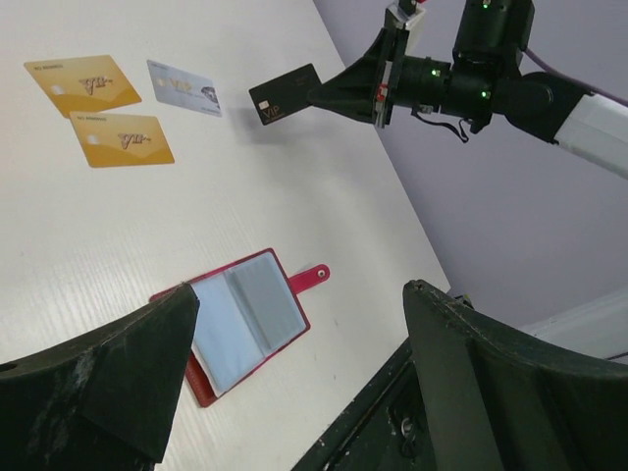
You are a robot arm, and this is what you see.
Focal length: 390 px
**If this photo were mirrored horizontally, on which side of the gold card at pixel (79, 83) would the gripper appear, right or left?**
Left

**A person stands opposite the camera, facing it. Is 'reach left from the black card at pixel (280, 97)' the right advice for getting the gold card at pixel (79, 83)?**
No

